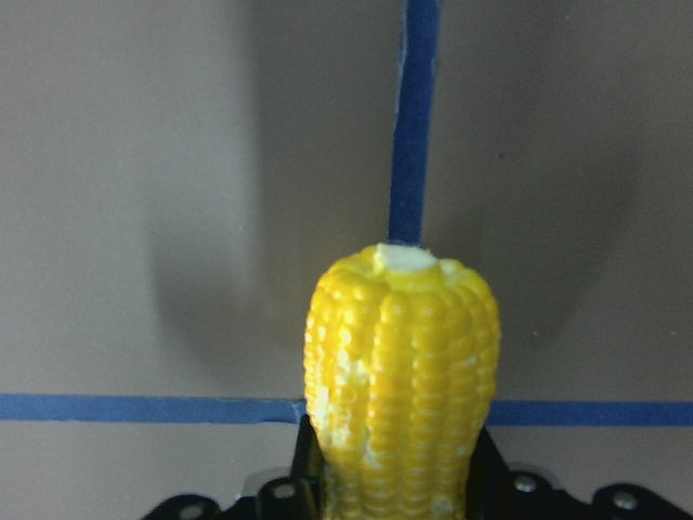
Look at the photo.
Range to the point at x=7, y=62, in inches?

5.3

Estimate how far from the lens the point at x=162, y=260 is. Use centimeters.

15.4

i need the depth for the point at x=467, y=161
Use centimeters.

14.8

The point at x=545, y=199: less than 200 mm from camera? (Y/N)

Y

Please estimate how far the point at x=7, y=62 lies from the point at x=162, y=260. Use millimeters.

67

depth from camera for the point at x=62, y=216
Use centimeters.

14.9

